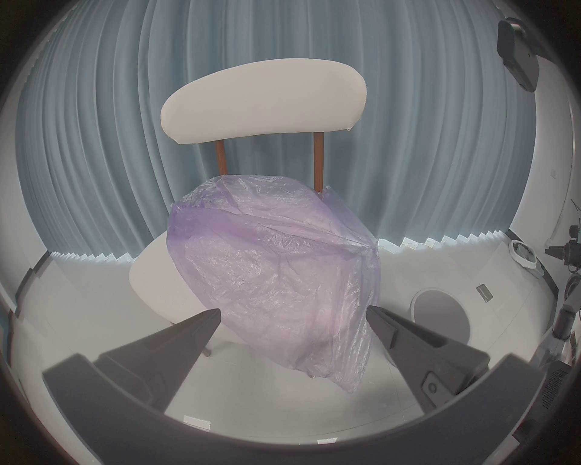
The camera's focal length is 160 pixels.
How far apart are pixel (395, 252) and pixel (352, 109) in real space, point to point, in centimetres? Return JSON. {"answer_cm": 87.4}
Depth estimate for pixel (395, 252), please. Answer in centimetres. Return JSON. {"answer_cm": 85.0}
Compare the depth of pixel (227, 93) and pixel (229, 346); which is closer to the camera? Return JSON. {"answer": "pixel (227, 93)"}
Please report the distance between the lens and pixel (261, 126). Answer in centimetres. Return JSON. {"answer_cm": 32.8}
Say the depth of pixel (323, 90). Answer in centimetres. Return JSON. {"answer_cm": 25.1}
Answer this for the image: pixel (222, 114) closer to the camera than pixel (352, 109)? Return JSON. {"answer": false}
